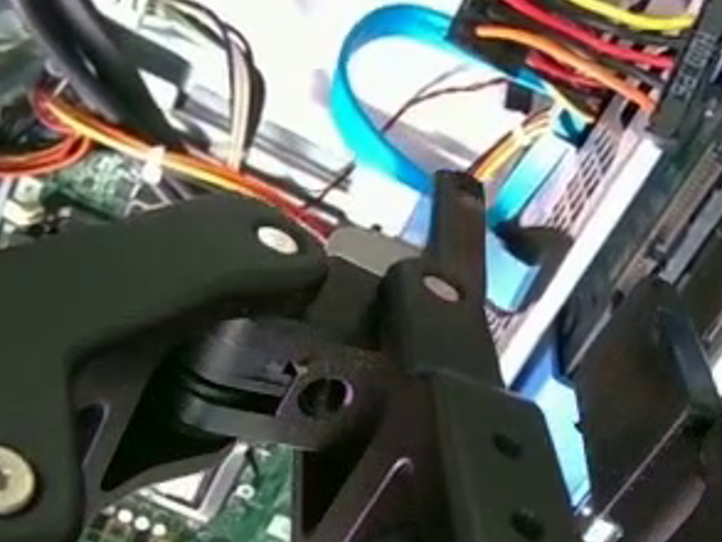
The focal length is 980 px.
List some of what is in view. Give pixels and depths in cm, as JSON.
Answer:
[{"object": "power plug", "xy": [696, 65], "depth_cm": 14.9}]

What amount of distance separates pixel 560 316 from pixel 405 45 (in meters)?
0.153

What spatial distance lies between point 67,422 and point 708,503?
0.243 feet

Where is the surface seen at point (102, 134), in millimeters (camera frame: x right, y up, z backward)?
(-63, 33, -250)

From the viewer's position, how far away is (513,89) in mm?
326

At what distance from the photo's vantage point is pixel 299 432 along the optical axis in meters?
0.112

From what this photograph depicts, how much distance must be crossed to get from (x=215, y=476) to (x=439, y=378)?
31.1cm

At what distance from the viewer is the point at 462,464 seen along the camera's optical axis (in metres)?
0.084

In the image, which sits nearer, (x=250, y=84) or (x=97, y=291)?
(x=97, y=291)

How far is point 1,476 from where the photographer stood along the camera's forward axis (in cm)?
7.1

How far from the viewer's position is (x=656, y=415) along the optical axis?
0.429 ft

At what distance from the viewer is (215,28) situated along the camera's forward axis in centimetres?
29.3

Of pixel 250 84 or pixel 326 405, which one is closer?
pixel 326 405

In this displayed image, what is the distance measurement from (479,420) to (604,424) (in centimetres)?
6.1

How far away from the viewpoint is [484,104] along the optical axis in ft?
1.096

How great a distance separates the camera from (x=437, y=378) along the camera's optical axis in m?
0.096

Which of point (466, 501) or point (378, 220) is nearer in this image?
point (466, 501)

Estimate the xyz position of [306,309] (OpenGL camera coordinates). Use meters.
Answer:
(-0.006, -0.005, -0.115)
